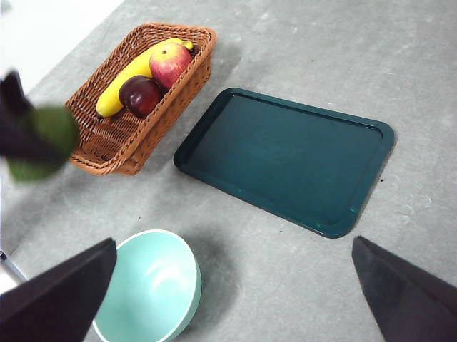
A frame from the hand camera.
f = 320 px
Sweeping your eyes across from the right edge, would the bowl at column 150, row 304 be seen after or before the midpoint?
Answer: after
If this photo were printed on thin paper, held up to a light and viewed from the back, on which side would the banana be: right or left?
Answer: right
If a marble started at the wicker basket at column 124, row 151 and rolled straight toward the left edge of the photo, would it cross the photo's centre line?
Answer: no
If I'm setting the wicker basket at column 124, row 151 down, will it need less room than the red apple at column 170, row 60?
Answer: no
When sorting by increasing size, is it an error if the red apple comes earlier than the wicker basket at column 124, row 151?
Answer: no
